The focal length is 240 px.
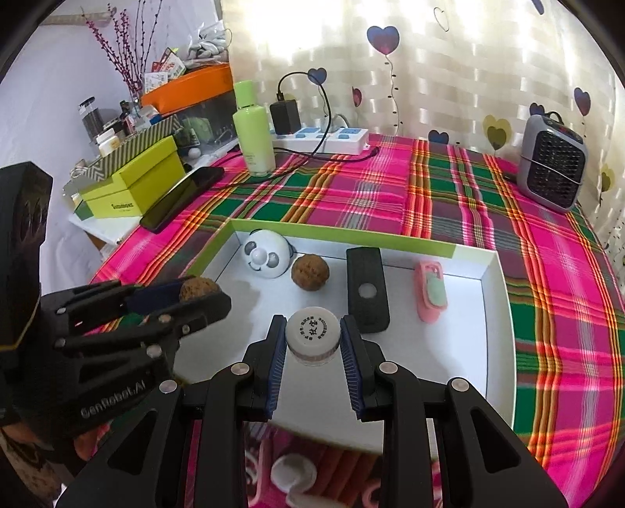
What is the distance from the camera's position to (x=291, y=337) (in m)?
0.110

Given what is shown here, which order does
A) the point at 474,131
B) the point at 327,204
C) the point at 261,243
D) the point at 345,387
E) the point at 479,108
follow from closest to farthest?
the point at 345,387 → the point at 261,243 → the point at 327,204 → the point at 479,108 → the point at 474,131

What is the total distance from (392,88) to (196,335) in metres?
0.514

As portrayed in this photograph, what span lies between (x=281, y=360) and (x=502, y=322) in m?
0.142

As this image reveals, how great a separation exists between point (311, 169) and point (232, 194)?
12.3cm

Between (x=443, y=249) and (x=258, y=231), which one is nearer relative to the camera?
(x=443, y=249)

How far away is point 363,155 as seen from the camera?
359 millimetres

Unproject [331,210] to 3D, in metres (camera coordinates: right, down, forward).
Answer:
(0.023, -0.057, 0.263)

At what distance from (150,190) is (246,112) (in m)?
0.234

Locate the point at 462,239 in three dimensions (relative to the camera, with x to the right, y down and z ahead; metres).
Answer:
(0.152, -0.023, 0.207)

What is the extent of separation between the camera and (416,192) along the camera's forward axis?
0.881ft

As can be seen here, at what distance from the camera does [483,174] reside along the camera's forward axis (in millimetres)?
291

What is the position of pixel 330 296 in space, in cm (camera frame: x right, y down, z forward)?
(1.5, 2.7, 18.6)

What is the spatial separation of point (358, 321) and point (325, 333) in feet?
0.155

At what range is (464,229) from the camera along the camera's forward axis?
21.5 centimetres

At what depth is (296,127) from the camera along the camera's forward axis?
0.413m

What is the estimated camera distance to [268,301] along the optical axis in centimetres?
19.2

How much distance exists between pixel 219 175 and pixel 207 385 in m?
0.366

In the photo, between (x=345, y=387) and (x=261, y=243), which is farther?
(x=261, y=243)

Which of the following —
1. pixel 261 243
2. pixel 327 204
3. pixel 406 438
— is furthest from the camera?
pixel 327 204

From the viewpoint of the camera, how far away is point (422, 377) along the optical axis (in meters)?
0.132

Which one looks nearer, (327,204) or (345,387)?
(345,387)

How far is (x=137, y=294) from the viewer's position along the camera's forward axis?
126 millimetres
